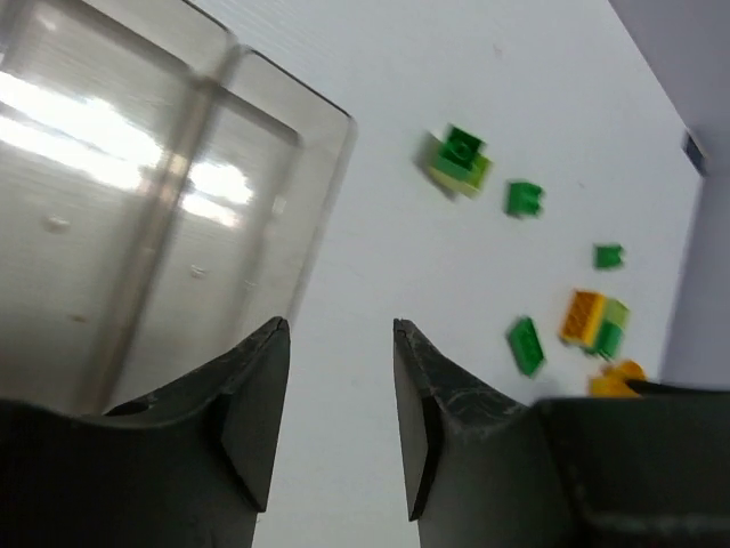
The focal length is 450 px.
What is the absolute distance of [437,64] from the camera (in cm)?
37.6

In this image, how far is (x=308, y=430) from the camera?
0.338 meters

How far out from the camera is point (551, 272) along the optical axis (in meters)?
0.517

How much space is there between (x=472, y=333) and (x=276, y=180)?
251 mm

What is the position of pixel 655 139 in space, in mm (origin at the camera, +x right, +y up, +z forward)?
(436, 202, 647)

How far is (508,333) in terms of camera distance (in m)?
0.477

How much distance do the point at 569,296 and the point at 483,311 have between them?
168 mm

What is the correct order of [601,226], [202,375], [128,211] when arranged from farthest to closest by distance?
[601,226]
[128,211]
[202,375]

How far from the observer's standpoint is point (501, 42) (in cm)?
42.1

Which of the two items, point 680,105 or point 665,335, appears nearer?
point 680,105

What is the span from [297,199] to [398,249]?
0.337ft

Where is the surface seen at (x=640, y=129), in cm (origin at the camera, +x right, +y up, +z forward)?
(39.3, 20.6, 61.3)

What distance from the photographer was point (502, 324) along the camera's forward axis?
0.470 meters

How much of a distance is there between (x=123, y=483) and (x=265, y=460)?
6.2 centimetres

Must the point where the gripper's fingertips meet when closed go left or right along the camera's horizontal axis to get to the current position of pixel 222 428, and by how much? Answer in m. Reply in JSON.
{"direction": "left", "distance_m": 0.017}

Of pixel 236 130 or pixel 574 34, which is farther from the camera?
pixel 574 34

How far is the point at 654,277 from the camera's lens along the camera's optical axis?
699 mm

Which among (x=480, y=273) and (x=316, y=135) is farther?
(x=480, y=273)

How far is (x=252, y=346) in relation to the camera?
113mm

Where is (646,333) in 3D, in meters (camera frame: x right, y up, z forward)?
(0.458, -0.088, 0.701)

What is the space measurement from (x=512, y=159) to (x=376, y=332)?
0.761 feet

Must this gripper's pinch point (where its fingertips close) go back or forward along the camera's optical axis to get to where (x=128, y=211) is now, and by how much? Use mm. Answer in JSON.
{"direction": "forward", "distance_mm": 100}

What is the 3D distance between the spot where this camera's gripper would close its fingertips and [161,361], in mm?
166

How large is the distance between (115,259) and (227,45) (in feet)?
0.476

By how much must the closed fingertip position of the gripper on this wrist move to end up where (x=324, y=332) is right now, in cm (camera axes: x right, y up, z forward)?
(-1.9, -2.4, 18.8)

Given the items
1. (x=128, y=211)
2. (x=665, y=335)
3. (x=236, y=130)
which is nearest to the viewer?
(x=128, y=211)

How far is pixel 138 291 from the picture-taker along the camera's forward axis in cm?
25.6
